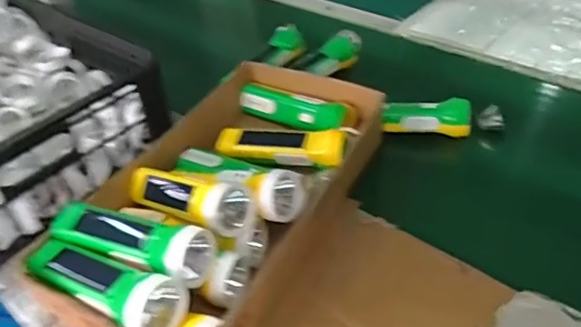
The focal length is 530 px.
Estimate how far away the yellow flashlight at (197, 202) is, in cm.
55.5
